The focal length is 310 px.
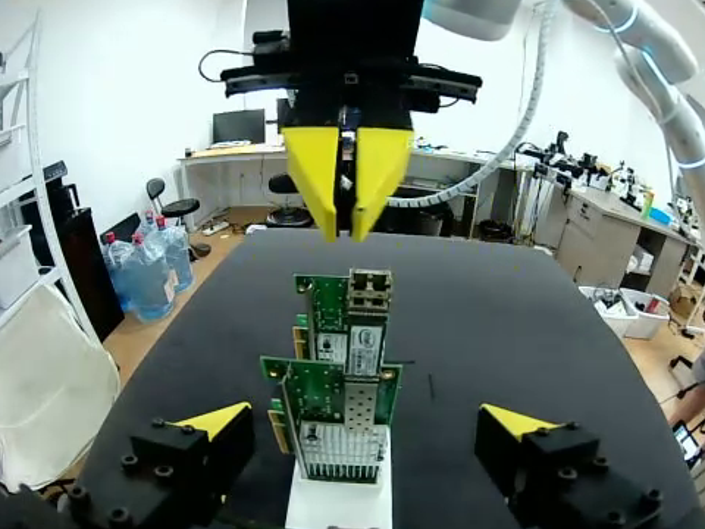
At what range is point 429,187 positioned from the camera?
2528 millimetres

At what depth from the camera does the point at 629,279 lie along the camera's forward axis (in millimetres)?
1633

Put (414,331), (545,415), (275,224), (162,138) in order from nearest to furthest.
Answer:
(545,415) → (414,331) → (275,224) → (162,138)

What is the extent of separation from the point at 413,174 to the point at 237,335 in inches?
103.10

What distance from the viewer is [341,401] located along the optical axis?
0.466 ft

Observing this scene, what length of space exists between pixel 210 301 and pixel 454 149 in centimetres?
260.9

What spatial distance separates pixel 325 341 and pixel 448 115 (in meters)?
2.91

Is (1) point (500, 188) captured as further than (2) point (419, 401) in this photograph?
Yes

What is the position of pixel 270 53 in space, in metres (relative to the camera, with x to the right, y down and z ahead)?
(-0.045, -0.116, 0.136)

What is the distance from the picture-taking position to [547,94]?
2219mm

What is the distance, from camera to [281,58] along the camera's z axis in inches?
5.39

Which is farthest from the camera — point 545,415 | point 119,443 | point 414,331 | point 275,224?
point 275,224

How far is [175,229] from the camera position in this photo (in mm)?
1676

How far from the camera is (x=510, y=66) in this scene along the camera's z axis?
2.24 meters

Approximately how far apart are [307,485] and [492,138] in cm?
306.9

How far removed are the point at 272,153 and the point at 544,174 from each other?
2107mm

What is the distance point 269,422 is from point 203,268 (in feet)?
6.81

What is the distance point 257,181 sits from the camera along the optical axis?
10.133ft

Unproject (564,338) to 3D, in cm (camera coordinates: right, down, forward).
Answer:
(30.8, 10.0, 36.2)

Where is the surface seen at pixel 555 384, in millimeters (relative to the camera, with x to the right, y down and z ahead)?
(243, 137, 290)

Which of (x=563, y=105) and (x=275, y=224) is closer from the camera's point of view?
(x=275, y=224)

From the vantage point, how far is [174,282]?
1.66 metres
